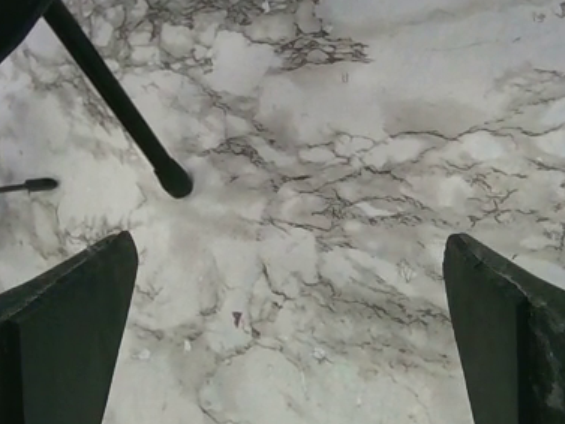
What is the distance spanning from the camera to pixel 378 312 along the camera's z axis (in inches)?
11.94

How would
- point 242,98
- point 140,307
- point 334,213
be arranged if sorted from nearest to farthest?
point 334,213, point 242,98, point 140,307

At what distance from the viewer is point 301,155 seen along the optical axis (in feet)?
1.124

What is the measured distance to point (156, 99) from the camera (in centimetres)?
42.8

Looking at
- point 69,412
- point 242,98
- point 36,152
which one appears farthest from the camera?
point 36,152

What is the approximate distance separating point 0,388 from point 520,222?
23.0 cm

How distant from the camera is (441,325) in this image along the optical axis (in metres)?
0.282

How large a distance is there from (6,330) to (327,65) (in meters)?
0.276

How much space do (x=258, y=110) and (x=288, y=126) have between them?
0.091ft

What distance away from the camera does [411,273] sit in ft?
0.965

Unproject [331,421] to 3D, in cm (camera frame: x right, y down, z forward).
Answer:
(2.6, 10.9, 31.4)

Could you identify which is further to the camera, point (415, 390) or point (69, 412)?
point (415, 390)

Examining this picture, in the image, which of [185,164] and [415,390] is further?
[185,164]

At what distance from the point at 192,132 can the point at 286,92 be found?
0.082 metres

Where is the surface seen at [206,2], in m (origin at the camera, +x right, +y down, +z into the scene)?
(-0.054, -0.148, 0.407)

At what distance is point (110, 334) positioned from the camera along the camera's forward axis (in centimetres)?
13.6

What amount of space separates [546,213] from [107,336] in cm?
20.0

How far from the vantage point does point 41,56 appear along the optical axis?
21.01 inches

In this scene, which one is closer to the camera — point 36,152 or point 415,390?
point 415,390

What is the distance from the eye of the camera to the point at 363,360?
30.6cm

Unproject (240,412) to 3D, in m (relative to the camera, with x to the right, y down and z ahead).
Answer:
(-0.024, 0.117, 0.352)

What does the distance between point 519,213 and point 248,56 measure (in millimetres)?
201

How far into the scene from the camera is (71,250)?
47.2cm
